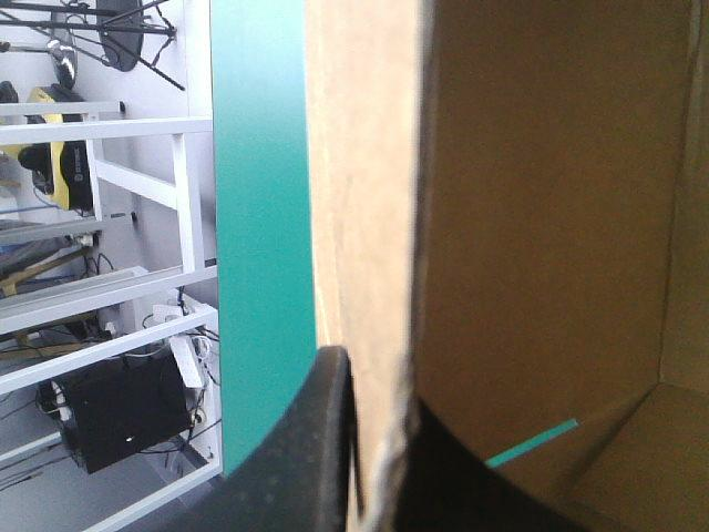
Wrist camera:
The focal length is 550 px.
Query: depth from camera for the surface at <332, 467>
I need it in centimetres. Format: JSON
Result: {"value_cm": 7.4}
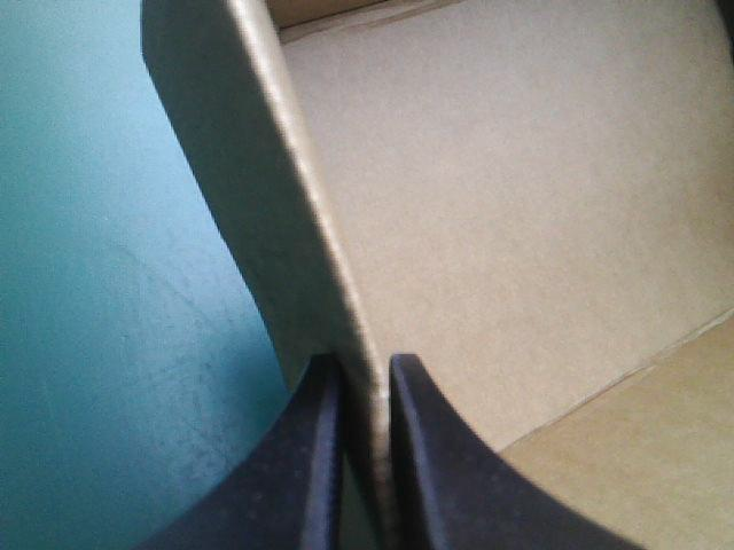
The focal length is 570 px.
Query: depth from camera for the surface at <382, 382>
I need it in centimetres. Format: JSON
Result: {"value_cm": 10.4}
